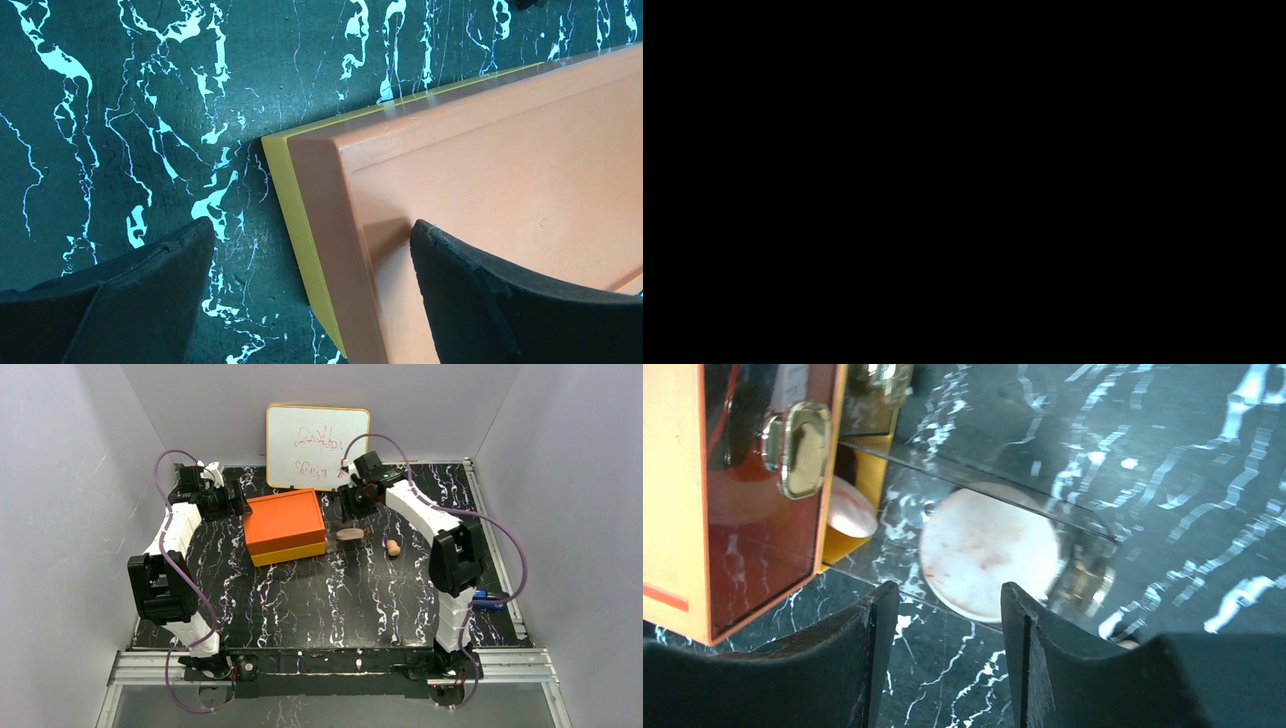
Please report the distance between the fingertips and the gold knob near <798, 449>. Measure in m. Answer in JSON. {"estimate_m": 0.083}
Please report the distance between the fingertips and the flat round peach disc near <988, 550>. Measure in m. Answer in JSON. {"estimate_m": 0.065}
